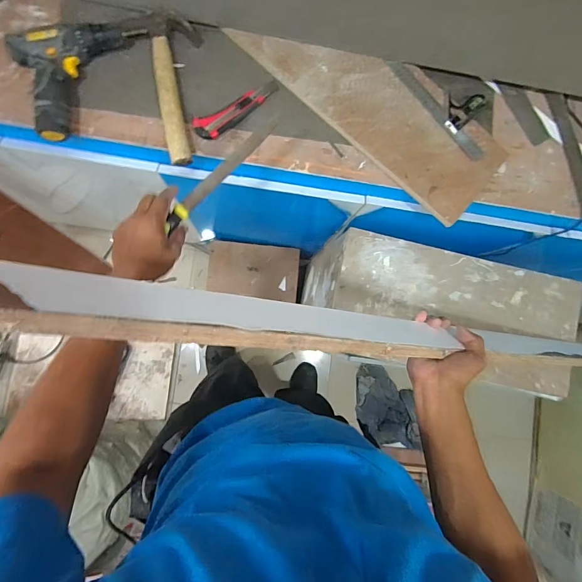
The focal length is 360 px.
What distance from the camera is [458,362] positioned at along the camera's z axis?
19.21 inches

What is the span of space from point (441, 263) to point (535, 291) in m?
0.248

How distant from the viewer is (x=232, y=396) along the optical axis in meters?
0.655

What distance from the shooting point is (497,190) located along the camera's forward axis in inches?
29.39

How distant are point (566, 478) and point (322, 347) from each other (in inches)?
58.54

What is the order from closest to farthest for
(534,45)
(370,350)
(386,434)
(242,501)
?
1. (242,501)
2. (370,350)
3. (534,45)
4. (386,434)

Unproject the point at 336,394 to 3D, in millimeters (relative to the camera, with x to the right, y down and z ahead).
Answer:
(185, 419, 1461)

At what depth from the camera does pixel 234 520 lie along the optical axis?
24.9 centimetres

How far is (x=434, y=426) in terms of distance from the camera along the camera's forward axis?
0.457 m

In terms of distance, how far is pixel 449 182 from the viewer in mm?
690

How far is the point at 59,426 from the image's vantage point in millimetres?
360

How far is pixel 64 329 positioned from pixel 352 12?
30.98 inches

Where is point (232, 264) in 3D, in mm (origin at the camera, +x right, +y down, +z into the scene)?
(-197, -90, 1220)

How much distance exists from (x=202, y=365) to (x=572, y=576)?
4.732ft

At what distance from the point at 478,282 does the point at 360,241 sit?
0.994 feet

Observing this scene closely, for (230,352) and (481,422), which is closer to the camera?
(230,352)

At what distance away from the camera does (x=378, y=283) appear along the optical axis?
2.756 ft

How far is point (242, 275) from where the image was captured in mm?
1231

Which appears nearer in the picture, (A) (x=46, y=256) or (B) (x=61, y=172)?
(A) (x=46, y=256)

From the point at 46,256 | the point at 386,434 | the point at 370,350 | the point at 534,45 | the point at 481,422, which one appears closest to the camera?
the point at 370,350

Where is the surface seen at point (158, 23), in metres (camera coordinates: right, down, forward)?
(-0.238, -0.480, 0.646)

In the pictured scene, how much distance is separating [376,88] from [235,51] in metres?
0.276

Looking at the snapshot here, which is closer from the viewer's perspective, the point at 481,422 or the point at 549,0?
the point at 549,0
